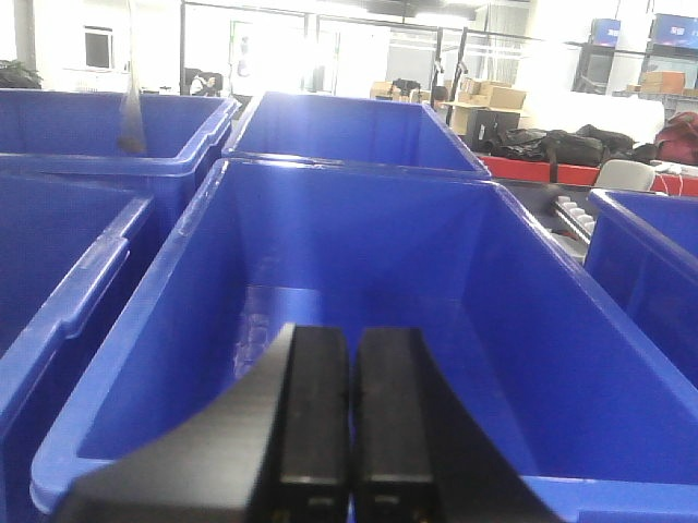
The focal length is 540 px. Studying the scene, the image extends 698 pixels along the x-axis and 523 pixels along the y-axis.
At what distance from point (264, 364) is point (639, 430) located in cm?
34.1

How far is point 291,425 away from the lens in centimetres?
8.5

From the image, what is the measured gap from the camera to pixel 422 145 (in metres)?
1.009

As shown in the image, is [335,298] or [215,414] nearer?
[215,414]

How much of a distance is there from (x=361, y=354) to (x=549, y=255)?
438 millimetres

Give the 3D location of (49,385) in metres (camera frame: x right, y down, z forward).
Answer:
(-0.165, 0.085, 0.313)

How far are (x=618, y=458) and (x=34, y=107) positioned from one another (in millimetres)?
850

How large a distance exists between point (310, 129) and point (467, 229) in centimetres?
49.3

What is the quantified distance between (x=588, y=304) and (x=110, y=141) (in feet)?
2.337

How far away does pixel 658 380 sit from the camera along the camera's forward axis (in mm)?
338

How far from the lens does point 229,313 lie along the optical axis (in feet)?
2.038

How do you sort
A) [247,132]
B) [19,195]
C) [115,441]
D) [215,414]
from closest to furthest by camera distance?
[215,414] < [115,441] < [19,195] < [247,132]

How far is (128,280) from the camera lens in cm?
44.3

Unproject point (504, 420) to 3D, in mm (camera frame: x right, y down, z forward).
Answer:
(162, 174, 517)

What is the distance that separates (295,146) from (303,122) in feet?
0.165

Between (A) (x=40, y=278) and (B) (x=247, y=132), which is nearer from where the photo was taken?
(A) (x=40, y=278)

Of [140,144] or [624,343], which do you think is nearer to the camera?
[624,343]

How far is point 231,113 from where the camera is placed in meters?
0.789

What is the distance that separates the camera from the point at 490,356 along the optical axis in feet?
1.962

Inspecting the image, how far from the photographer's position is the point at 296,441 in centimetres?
8.2

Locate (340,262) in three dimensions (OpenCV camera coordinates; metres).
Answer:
(0.007, 0.031, 0.691)

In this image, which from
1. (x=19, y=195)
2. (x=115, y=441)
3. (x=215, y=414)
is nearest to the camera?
(x=215, y=414)

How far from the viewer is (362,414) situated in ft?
0.279
